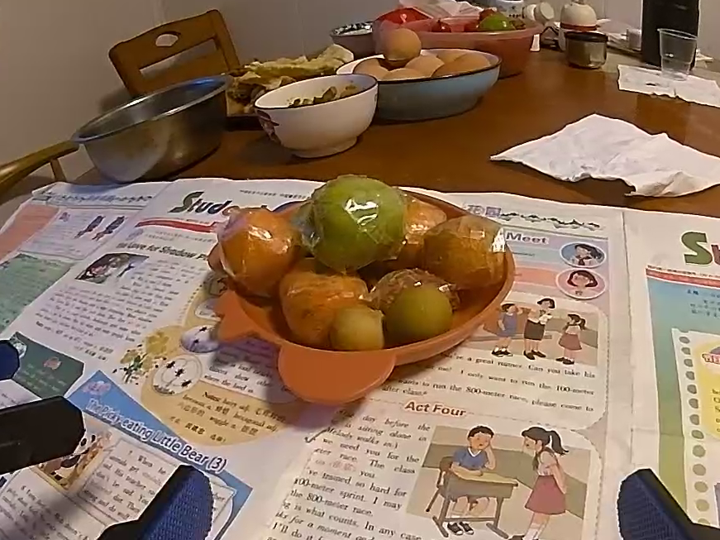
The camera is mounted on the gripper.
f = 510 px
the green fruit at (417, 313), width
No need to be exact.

~28 mm.

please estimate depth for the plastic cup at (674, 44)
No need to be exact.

~604 mm.

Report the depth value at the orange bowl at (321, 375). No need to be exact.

~190 mm.

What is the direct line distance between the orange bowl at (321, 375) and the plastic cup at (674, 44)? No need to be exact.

~752 mm.

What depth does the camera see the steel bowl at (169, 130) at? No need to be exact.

~413 mm.

